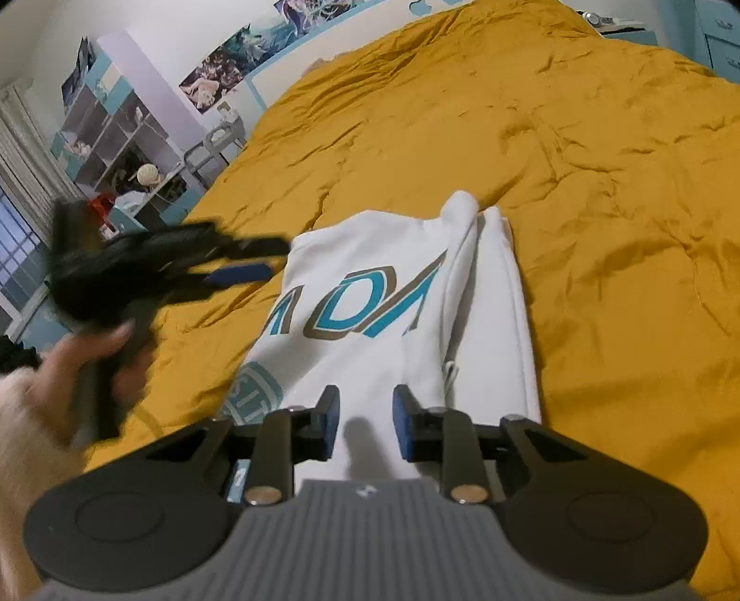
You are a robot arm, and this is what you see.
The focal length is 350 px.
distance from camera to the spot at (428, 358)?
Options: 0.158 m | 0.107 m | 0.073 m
0.158 m
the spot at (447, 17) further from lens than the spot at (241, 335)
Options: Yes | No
Yes
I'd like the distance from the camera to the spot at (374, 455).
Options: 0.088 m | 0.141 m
0.141 m
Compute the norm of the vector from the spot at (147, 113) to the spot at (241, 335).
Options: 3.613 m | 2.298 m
2.298 m
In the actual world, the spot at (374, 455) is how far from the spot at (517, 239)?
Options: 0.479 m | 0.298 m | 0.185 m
0.185 m
